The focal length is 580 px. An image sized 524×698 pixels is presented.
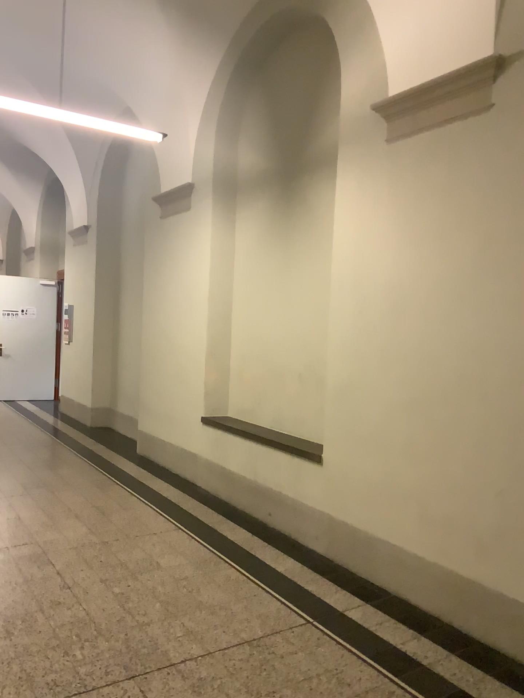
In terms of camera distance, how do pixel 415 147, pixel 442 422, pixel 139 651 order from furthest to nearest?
pixel 415 147
pixel 442 422
pixel 139 651

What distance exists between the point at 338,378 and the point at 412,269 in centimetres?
95

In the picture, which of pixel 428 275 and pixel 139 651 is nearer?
pixel 139 651

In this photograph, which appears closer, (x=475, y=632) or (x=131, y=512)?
(x=475, y=632)

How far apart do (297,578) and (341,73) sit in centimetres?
342

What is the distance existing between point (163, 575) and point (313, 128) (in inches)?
140

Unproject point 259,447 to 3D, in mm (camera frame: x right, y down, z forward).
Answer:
(-14, 889, 4855)

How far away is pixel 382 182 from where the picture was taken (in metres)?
3.71

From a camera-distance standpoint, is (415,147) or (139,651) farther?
(415,147)

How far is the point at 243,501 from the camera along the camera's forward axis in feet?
16.4

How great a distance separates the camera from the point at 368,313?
381 centimetres

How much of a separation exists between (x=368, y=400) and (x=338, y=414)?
1.01 ft

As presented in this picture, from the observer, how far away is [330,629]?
10.0 ft

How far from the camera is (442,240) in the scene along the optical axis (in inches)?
130

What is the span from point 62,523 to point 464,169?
372 cm

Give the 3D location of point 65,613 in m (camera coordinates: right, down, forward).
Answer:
(-1.04, 1.44, 3.07)

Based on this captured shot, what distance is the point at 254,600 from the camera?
11.0ft

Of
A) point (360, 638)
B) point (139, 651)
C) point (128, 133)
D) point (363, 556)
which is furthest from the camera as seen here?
point (128, 133)

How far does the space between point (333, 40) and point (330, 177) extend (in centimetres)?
101

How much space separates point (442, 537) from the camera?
3250mm

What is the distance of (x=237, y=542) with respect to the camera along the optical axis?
4.18 metres

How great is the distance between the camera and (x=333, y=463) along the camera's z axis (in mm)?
4062

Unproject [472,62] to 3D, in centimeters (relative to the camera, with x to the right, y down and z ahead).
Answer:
(116, -153, 317)
